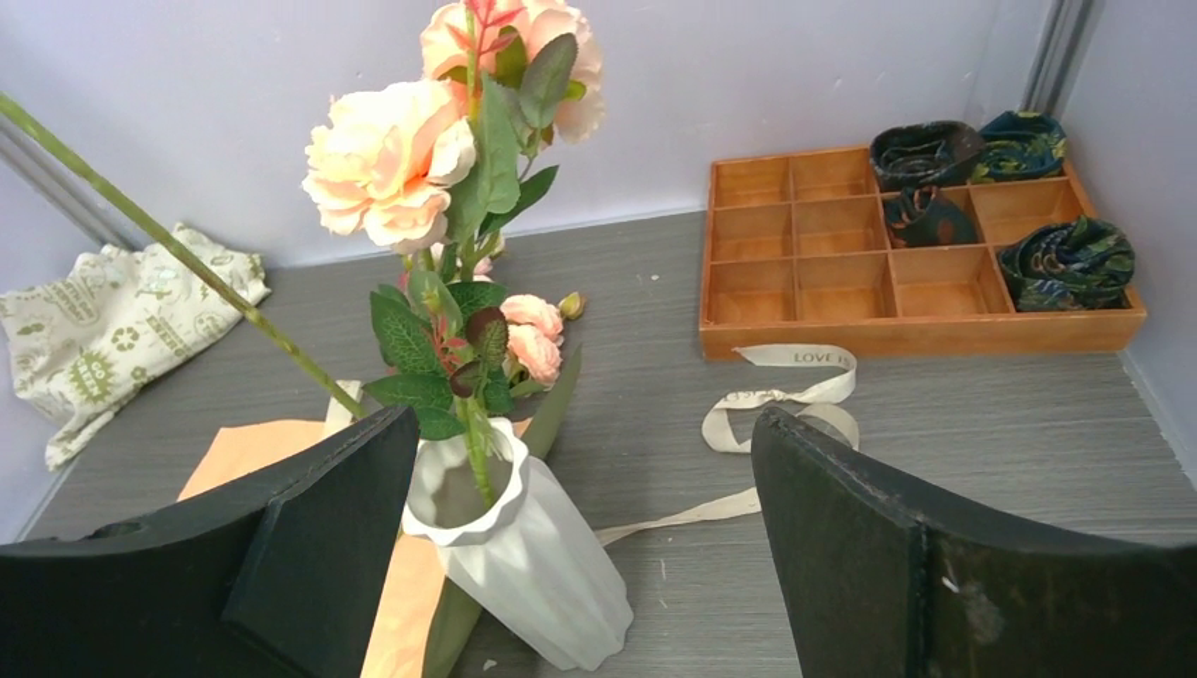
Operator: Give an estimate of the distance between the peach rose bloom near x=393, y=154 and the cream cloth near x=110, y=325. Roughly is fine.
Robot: 81 centimeters
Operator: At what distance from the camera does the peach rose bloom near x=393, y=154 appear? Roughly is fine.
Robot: 22 centimeters
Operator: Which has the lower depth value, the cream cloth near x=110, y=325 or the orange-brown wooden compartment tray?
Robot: the orange-brown wooden compartment tray
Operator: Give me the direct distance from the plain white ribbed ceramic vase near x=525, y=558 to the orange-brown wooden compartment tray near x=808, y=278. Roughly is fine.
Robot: 43 centimeters
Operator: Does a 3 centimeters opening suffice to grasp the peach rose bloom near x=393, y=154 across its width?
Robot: no
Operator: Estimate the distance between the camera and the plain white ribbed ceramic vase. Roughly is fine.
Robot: 31 centimeters
